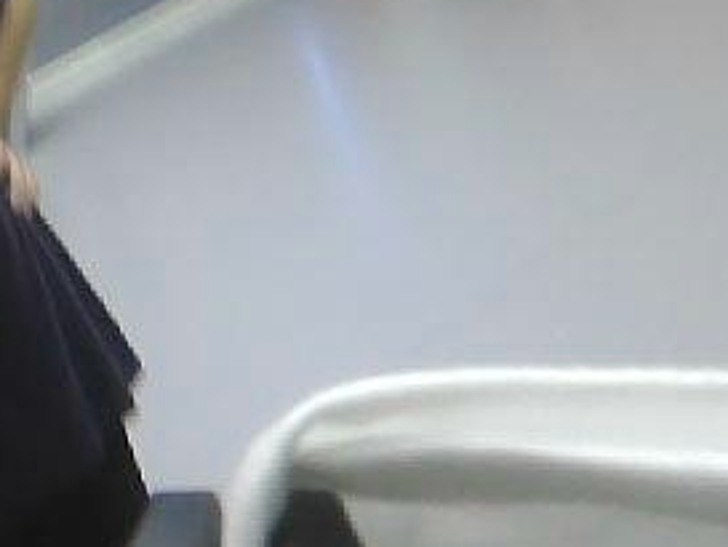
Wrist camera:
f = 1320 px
Determine whether point [668, 233] is positioned farther from the camera than point [548, 94].
A) No
B) Yes
A

Distance of point [441, 236] from the lens?
A) 3.4 m
B) 6.3 m
C) 21.6 m
D) 11.6 m
A

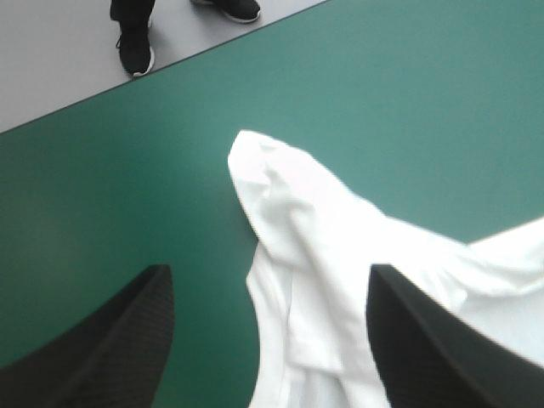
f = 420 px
Determine whether point [307, 388] is positioned farther from the camera than point [290, 148].
A) No
B) Yes
A

Distance of point [526, 79] from the lens?
A) 0.4 m
B) 0.1 m
C) 0.2 m
A

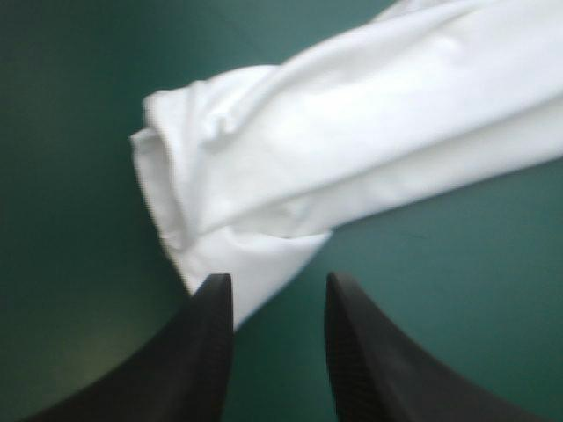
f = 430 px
Distance of point [530, 131] from the lens?
0.3 m

